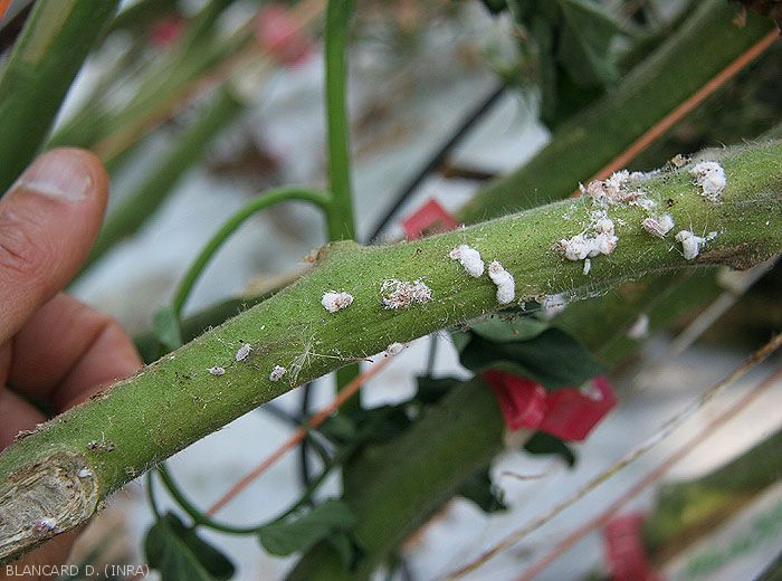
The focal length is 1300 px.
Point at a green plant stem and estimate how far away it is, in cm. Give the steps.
Position in the image: (419, 494)
Edges: (314, 579), (493, 393)
Apparent size = sqrt((493 - 314)**2 + (579 - 393)**2) = 258 px
True size ~ 5.6 cm
Depth = focal length * true size / apparent size = 1300 * 5.6 / 258 = 28.2 cm
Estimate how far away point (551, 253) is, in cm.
22.5
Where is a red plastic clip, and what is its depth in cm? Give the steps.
Position in the image: (551, 405)
Edges: (497, 397), (610, 410)
Apparent size = sqrt((610 - 497)**2 + (410 - 397)**2) = 114 px
True size ~ 2.5 cm
Depth = focal length * true size / apparent size = 1300 * 2.5 / 114 = 28.5 cm
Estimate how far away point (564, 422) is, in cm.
29.0
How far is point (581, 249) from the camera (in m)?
0.223
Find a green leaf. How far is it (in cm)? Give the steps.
Position in the image: (535, 359)
Edges: (461, 352), (603, 367)
Apparent size = sqrt((603 - 461)**2 + (367 - 352)**2) = 143 px
True size ~ 3.0 cm
Depth = focal length * true size / apparent size = 1300 * 3.0 / 143 = 27.3 cm
